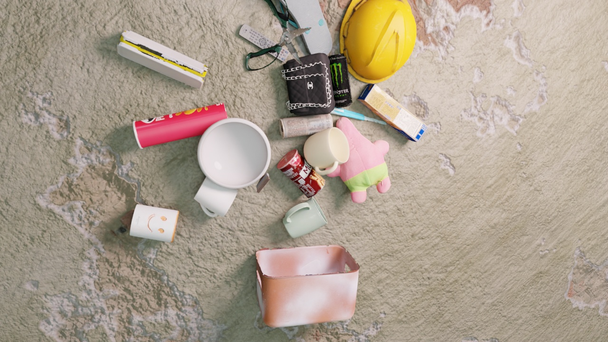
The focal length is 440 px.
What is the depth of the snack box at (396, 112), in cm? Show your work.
Endpoints: (363, 89), (422, 136)
Physical size ≈ 20.6 cm
Size in pixels = √((422 − 363)² + (136 − 89)²) = 75 px
Distance = focal length × physical size ÷ size in pixels = 440 × 20.6 ÷ 75 = 120.9 cm
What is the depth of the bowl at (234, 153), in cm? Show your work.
Endpoints: (197, 153), (271, 153)
Physical size ≈ 18.4 cm
Size in pixels = 271 − 197 = 74 px
Distance = focal length × physical size ÷ size in pixels = 440 × 18.4 ÷ 74 = 109.4 cm
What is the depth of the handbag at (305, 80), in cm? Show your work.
Endpoints: (304, 56), (312, 115)
Physical size ≈ 15.1 cm
Size in pixels = √((312 − 304)² + (115 − 56)²) = 60 px
Distance = focal length × physical size ÷ size in pixels = 440 × 15.1 ÷ 60 = 110.7 cm
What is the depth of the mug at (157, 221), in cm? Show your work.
Endpoints: (131, 219), (176, 227)
Physical size ≈ 11.5 cm
Size in pixels = √((176 − 131)² + (227 − 219)²) = 46 px
Distance = focal length × physical size ÷ size in pixels = 440 × 11.5 ÷ 46 = 110.0 cm
